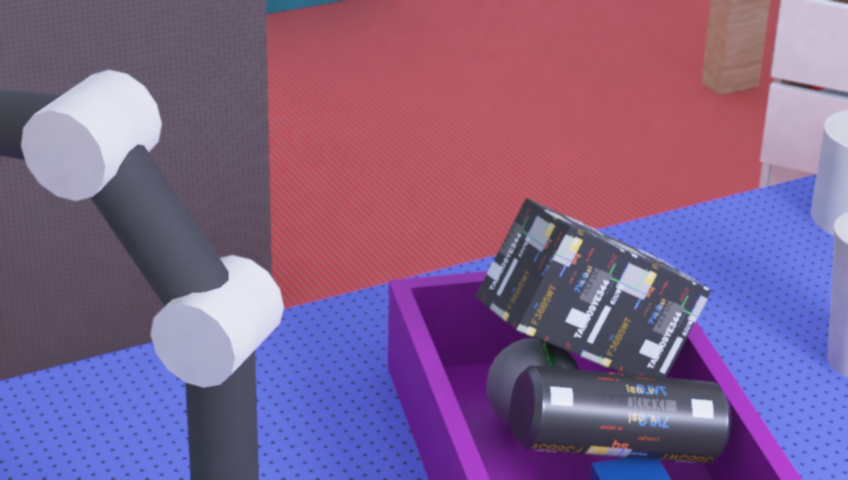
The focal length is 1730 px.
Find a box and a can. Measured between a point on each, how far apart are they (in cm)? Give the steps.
Box: at (591, 293), depth ≈ 112.9 cm
Can: at (619, 415), depth ≈ 108.0 cm
Gap in the image plane ≈ 7.6 cm
Depth gap = 112.9 - 108.0 = 4.9 cm
Distance = √(gap in the image plane² + depth gap²) = √(7.6² + 4.9²) = 9.0 cm
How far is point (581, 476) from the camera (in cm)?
116.7
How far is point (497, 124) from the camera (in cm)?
354.8
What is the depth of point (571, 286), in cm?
112.1
